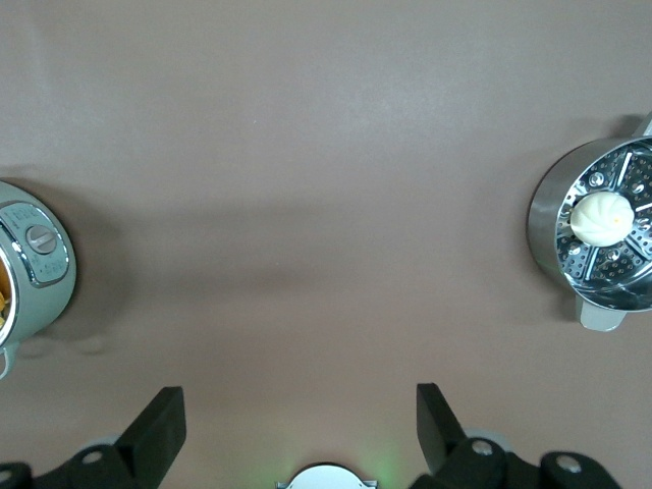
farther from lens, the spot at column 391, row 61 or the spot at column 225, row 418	the spot at column 225, row 418
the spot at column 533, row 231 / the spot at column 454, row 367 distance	9.8 inches
